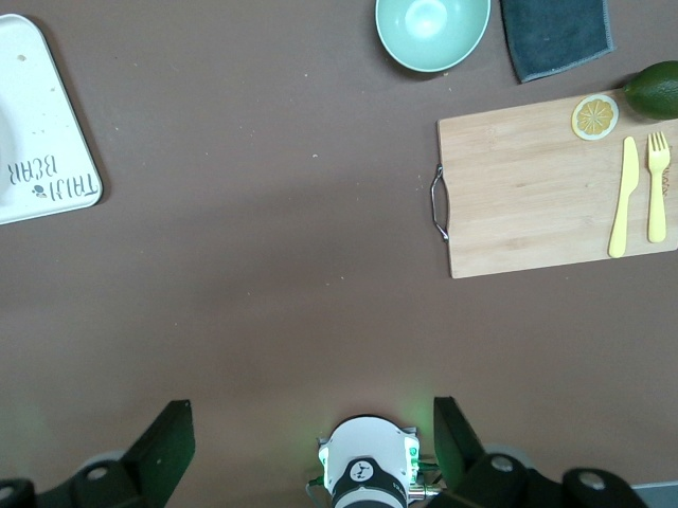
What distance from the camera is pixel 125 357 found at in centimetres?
72.6

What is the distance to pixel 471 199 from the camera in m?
0.591

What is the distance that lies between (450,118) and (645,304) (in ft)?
1.401

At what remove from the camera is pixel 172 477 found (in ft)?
0.429

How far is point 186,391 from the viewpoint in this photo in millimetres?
742

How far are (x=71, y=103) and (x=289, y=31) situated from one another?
0.335 meters

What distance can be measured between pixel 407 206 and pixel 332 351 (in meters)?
0.277

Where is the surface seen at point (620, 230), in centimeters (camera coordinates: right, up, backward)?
(40.5, 3.7, -59.0)

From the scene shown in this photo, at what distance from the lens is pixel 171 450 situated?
0.130 m

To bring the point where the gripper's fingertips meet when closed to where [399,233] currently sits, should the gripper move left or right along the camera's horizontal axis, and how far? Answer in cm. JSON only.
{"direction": "right", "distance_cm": 10.0}

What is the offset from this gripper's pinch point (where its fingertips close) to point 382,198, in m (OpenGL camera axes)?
(0.072, 0.145, -0.444)

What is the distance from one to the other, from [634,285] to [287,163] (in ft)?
1.839

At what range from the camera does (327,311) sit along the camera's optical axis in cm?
67.3

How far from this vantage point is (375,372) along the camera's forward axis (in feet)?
2.314

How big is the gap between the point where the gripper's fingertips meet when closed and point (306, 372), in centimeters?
57.0

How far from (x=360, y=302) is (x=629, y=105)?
46.2 centimetres

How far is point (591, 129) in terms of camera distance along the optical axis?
1.796 feet

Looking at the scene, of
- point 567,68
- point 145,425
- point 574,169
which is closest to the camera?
point 567,68

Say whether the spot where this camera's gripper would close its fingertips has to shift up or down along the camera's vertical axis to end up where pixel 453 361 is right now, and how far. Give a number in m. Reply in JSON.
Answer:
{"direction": "down", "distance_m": 0.119}

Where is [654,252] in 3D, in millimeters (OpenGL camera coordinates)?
(463, 5, -600)

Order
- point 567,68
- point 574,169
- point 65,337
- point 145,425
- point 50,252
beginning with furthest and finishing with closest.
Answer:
point 145,425, point 65,337, point 50,252, point 574,169, point 567,68

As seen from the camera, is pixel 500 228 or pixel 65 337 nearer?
pixel 500 228

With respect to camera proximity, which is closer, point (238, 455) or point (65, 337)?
point (65, 337)

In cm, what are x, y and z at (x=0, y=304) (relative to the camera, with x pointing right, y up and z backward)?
(-59.1, -8.4, -70.5)

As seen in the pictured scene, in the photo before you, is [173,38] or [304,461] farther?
[304,461]

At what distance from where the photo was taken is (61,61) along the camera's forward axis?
57.1 cm

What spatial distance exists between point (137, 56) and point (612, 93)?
64.3 cm
